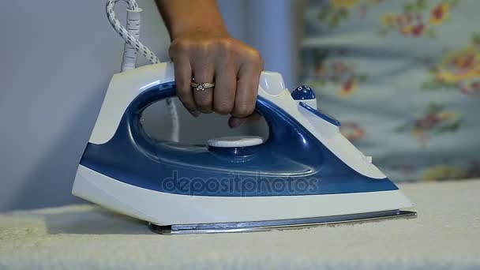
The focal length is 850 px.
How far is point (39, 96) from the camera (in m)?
0.955
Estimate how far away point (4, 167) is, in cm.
95.8
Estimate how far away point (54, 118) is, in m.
0.963
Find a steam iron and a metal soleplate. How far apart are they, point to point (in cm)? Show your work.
Steam iron: pixel (231, 165), depth ≈ 70.4 cm
Metal soleplate: pixel (279, 224), depth ≈ 68.1 cm
Gap in the image plane ≈ 6.0 cm
Depth gap = 70.4 - 68.1 = 2.3 cm
Total distance = √(gap in the image plane² + depth gap²) = √(6.0² + 2.3²) = 6.4 cm
